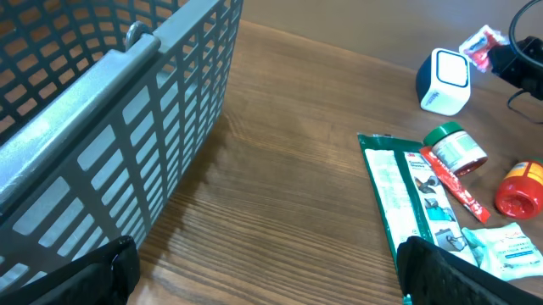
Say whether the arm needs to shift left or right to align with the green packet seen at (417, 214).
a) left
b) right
b) right
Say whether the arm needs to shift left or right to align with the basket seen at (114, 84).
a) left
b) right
a) left
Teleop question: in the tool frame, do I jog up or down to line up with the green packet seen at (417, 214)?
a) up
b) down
b) down
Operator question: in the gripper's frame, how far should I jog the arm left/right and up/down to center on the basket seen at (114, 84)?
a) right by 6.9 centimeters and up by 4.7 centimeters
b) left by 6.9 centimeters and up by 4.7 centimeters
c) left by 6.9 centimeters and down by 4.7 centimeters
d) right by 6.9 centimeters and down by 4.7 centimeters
b) left by 6.9 centimeters and up by 4.7 centimeters
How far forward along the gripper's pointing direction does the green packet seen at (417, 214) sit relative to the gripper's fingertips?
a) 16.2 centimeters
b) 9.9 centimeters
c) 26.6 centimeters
c) 26.6 centimeters
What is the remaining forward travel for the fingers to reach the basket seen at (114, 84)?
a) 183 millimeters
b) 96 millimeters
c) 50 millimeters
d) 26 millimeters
c) 50 millimeters
